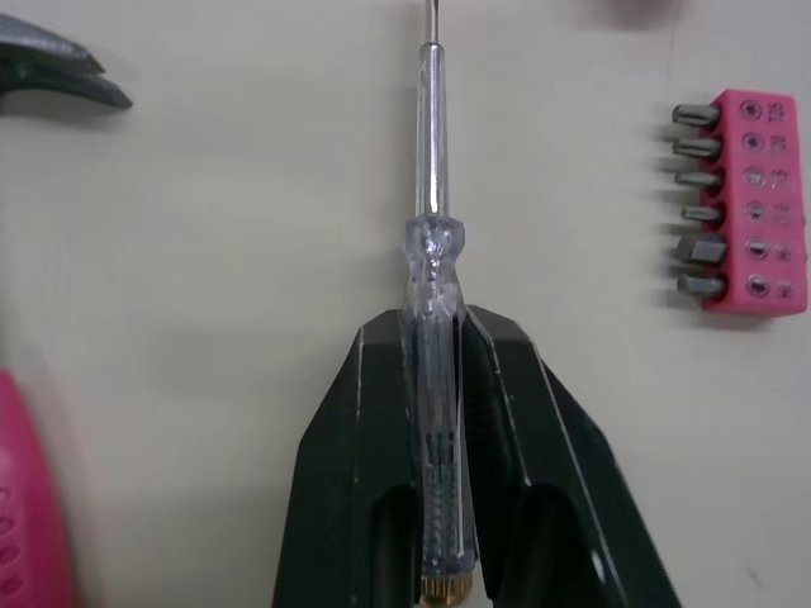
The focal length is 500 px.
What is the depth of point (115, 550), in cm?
9.5
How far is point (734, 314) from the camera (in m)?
0.105
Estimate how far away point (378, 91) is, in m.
0.113
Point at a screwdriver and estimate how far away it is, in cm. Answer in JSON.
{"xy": [435, 309], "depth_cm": 9.6}
